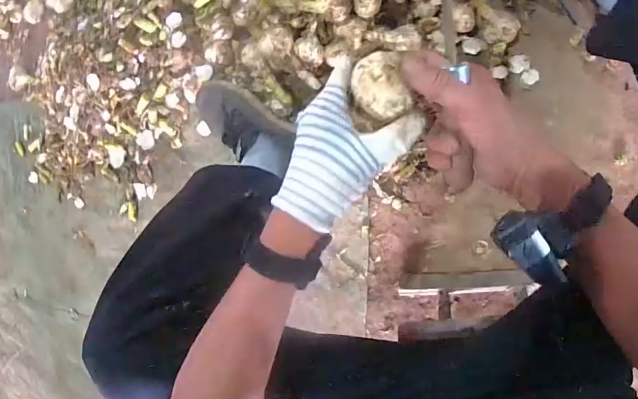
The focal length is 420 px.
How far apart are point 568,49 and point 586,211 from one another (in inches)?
18.27

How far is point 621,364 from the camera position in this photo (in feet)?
1.129

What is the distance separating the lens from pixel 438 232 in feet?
2.277

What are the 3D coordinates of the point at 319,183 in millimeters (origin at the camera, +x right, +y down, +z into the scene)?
(1, -13, 329)

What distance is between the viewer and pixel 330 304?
0.745m

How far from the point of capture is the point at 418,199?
0.687 meters

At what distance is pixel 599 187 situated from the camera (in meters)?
0.271

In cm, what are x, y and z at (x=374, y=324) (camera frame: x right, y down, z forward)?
(9.6, 22.8, 73.2)

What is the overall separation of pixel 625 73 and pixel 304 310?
736 mm

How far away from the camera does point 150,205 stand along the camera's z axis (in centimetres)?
81.6

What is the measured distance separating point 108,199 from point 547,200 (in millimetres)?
849

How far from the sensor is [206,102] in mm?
695

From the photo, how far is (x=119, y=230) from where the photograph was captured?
85.2 cm

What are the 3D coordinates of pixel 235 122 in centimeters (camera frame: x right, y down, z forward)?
(-13.4, -11.9, 65.0)

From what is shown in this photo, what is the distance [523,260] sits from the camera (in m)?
0.284
